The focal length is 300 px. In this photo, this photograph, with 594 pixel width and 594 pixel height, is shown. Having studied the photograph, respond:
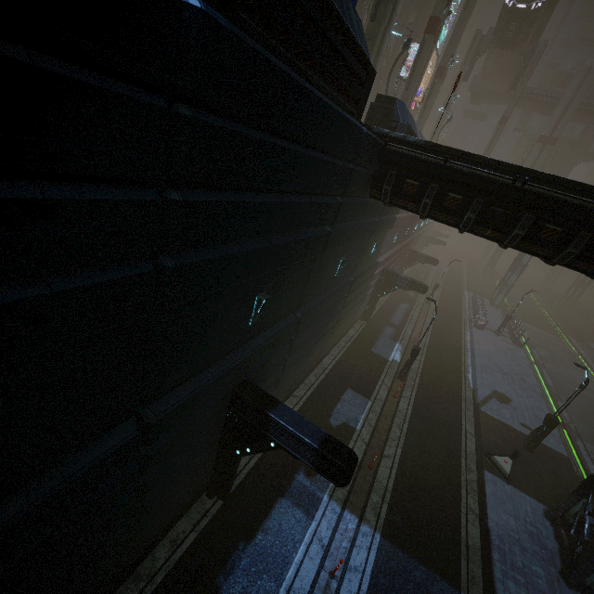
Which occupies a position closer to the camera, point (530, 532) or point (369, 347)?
point (530, 532)

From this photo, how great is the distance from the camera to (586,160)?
54438 millimetres

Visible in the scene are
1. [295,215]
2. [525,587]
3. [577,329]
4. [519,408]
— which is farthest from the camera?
[577,329]

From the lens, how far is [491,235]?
9.10 metres

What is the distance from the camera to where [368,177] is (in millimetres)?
9930

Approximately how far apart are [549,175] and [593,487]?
12.8m

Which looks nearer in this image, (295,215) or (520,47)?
(295,215)

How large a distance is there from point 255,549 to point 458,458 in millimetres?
10800

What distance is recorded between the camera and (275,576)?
8688mm

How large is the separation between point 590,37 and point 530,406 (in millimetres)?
60562

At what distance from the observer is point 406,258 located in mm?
33562

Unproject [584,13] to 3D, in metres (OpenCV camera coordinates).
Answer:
(44.19, -43.62, 45.69)

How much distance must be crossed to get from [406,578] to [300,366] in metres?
7.97

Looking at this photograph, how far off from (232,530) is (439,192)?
488 inches

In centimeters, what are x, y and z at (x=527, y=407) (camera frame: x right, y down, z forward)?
(1603, 771, 2064)

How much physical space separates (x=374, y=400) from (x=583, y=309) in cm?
5759

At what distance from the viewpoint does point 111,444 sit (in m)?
4.86

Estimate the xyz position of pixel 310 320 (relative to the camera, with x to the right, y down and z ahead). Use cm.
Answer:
(53, 93, 1169)

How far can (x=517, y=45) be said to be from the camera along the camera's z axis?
3450 cm

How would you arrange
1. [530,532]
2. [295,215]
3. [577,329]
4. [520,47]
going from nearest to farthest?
1. [295,215]
2. [530,532]
3. [520,47]
4. [577,329]

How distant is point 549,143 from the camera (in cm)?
4069

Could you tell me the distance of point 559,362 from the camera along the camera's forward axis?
1286 inches

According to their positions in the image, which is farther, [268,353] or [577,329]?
[577,329]
